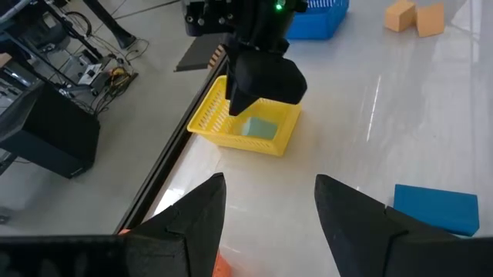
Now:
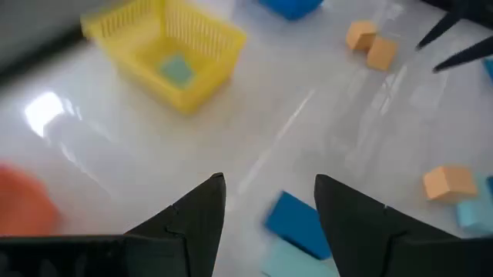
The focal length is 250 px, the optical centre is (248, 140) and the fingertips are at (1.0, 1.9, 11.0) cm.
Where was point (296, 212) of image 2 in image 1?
[421, 199]
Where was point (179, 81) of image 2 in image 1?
[266, 134]
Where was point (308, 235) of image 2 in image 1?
[446, 216]
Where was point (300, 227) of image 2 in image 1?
[432, 211]
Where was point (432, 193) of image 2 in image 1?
out of view
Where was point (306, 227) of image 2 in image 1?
[441, 209]
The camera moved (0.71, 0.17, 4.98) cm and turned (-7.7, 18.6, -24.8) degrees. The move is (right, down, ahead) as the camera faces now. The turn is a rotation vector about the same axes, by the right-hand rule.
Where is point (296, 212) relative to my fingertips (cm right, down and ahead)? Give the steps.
Same point in image 1: (421, 199)
Lens distortion: small, but the parallax is too slight for a reliable depth
Estimated depth ≈ 21.9 cm
Right of the camera = (x − centre x) × depth / focal length = (296 − 248) × 21.9 / 250 = 4.2 cm
Down from the camera = (y − centre y) × depth / focal length = (212 − 140) × 21.9 / 250 = 6.3 cm
Offset = (right, down, depth) − fingertips = (4.2, 6.3, 21.9) − (1.0, 1.9, 11.0) = (3.2, 4.4, 10.9) cm
Between the fingers? no
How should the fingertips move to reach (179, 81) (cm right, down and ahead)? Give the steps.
Same point in image 1: (266, 134)
Lens distortion: small
Without the rotation = (266, 134) rotated by (7.7, -18.6, 24.8) degrees = (194, 91)
Parallax in x = 194 − 179 = 15 px
Pixels from centre = 194 − 248 = -54 px
Depth = (focal length × move right − pixels from centre × move ahead) / parallax = (250 × 0.71 − (-54) × 4.98) / 15 = (177.5 − (-268.92)) / 15 = 446.42 / 15 = 29.8 cm
Right of the camera ≈ -8.4 cm
Down from the camera ≈ -7.1 cm
Offset = (right, down, depth) − fingertips = (-8.4, -7.1, 29.8) − (1.0, 1.9, 11.0) = (-9.4, -9.0, 18.8) cm
Between the fingers? no
